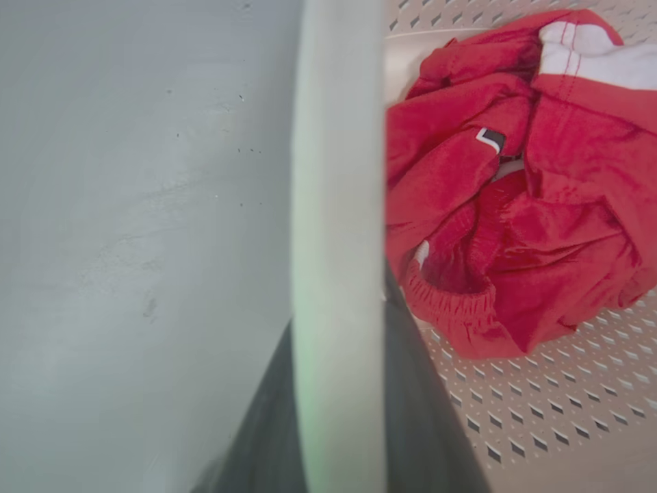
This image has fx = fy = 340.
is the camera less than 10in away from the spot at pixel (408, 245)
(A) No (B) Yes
B

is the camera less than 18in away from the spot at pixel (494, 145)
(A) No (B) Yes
B

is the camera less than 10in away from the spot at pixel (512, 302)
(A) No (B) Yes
B

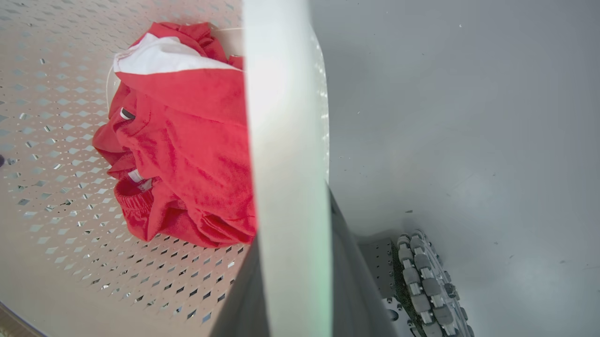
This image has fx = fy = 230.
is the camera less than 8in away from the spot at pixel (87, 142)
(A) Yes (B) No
B

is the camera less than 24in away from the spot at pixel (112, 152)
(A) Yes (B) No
A

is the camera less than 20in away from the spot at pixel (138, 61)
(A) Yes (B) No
A

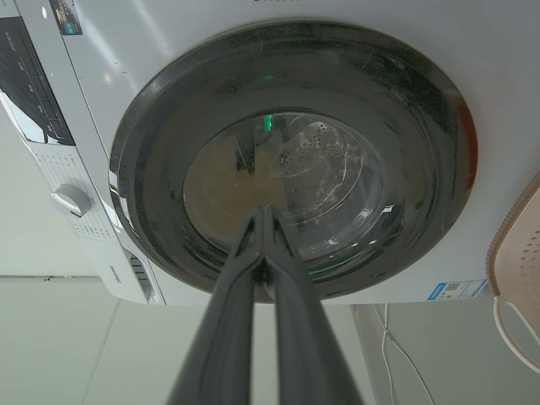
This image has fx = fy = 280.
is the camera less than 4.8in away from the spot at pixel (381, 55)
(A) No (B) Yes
A

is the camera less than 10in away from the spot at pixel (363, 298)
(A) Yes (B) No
B

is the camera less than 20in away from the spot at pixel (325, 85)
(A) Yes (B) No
A

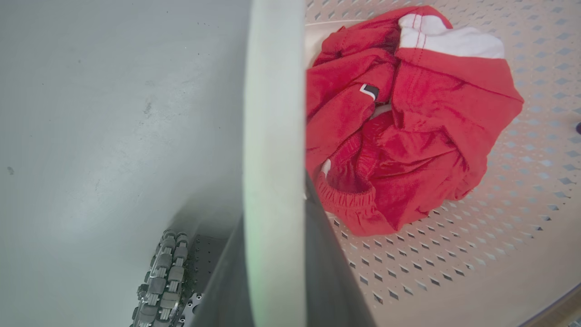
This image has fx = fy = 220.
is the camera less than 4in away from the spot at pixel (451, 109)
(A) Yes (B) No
B

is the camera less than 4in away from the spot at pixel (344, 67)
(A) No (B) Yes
A

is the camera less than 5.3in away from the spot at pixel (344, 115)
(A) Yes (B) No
B

